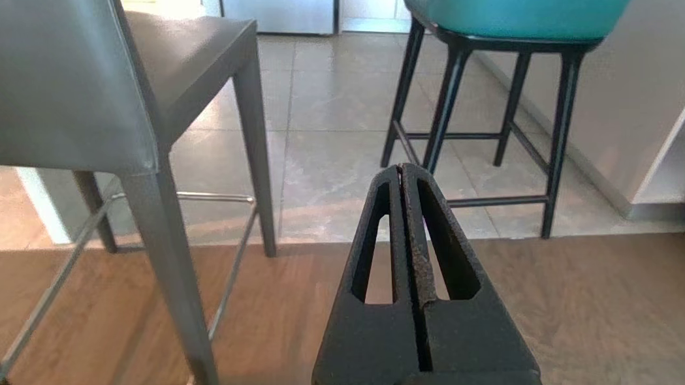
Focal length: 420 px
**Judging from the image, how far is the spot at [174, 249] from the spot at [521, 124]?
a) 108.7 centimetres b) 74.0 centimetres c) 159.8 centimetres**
c) 159.8 centimetres

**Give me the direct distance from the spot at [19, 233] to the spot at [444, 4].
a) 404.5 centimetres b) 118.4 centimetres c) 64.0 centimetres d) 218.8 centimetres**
b) 118.4 centimetres

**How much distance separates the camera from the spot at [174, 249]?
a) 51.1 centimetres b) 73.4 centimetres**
a) 51.1 centimetres

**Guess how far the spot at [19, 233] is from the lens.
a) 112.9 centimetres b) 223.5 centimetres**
a) 112.9 centimetres

